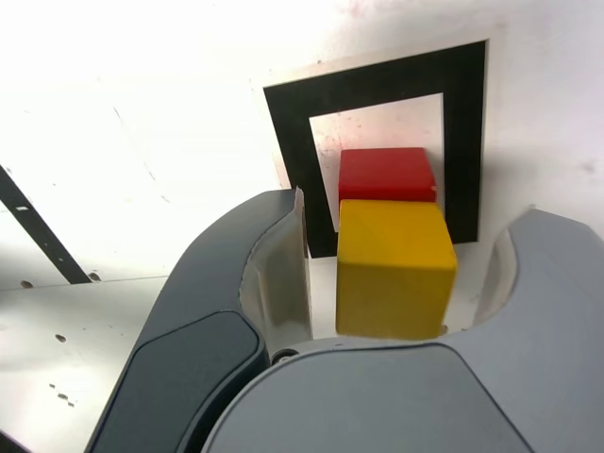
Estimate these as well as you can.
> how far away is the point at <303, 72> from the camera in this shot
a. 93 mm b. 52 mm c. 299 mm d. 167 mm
d.
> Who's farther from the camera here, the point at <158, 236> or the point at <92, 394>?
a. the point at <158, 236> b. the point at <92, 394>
b.
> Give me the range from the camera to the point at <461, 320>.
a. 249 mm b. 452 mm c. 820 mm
a.
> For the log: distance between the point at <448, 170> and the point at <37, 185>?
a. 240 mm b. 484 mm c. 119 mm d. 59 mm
a.
